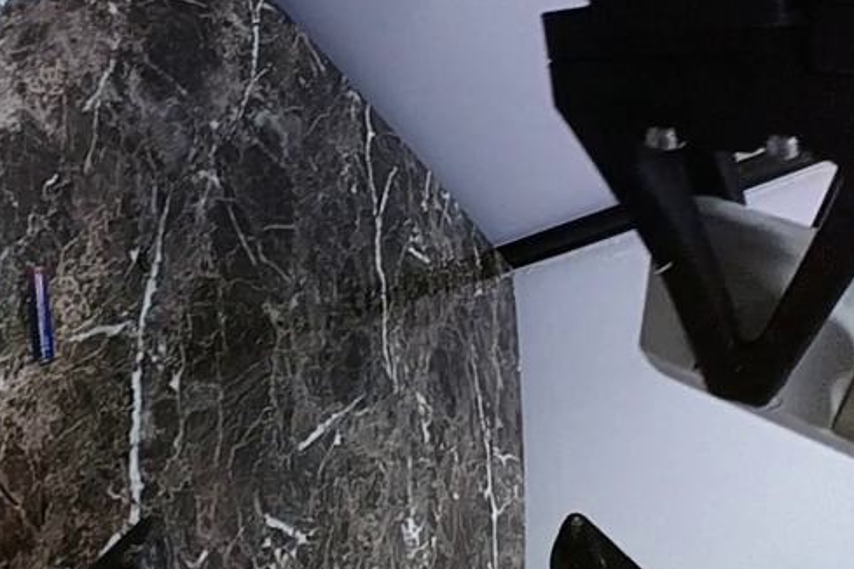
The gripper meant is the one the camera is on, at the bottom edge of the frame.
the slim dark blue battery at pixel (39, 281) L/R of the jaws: Left
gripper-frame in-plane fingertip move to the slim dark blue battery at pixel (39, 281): Left by 147mm and down by 33mm
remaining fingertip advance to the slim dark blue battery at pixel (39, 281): 152mm
